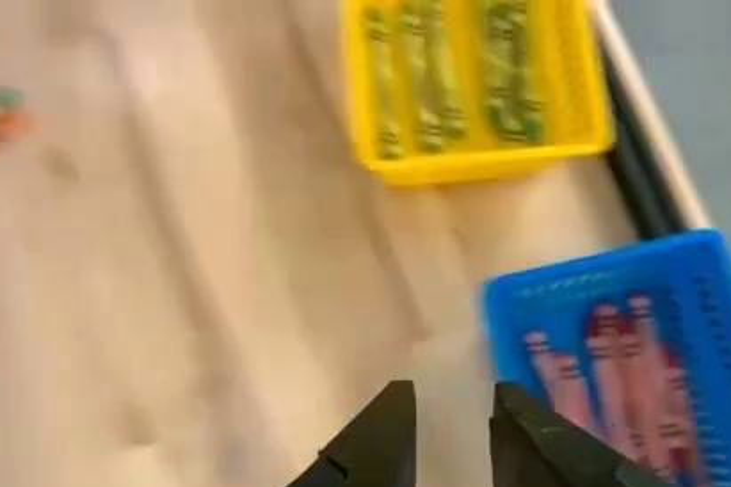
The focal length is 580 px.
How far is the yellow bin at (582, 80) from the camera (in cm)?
26.5
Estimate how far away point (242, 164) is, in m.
0.308
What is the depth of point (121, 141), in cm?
30.7
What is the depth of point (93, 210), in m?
0.299
